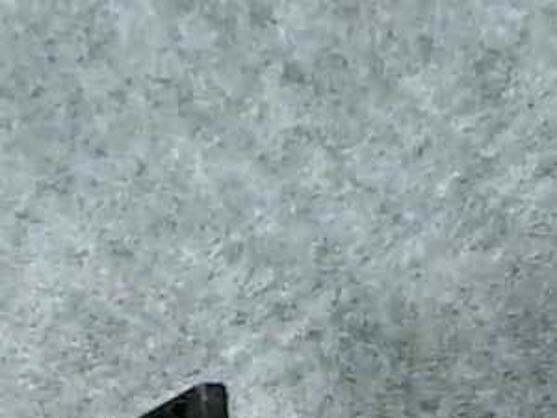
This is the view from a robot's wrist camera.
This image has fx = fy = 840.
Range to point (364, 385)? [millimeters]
164 mm, roughly.
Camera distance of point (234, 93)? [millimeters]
Depth: 151 mm.
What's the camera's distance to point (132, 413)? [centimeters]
Roughly 16.7 cm from the viewpoint.
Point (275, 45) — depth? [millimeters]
Somewhere near 150 mm.
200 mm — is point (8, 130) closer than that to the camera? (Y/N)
Y
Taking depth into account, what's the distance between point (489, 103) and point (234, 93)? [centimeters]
It's about 4.5 cm.
